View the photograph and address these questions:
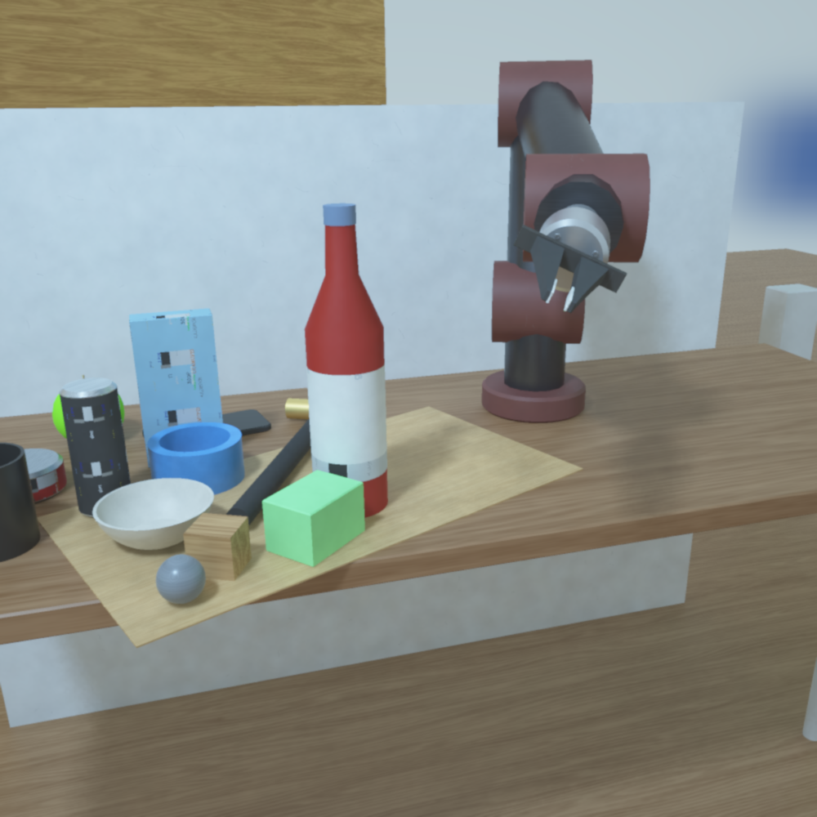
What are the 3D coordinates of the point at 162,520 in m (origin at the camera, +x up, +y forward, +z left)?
(-0.110, 0.801, 0.243)

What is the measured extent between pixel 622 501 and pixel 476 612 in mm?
835

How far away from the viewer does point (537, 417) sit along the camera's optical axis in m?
1.048

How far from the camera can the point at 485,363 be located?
4.717 ft

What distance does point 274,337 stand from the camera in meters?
1.319

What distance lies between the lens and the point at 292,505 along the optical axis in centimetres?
71.9

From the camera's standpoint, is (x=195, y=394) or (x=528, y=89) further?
(x=528, y=89)

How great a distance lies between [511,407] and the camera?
3.459ft

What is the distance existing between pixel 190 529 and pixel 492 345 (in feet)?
2.723

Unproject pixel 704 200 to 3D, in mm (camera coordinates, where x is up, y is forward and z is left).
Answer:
(372, 1451, -530)

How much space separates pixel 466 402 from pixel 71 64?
3.537 meters

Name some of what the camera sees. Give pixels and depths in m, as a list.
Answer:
- ball [180, 578]: 0.649 m

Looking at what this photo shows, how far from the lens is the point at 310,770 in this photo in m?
1.317

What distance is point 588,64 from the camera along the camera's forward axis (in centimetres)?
101.1

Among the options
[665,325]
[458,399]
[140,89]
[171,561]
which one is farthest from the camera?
[140,89]

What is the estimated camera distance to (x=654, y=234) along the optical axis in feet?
4.742

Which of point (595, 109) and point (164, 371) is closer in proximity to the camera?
point (164, 371)

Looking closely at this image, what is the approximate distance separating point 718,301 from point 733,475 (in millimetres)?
726
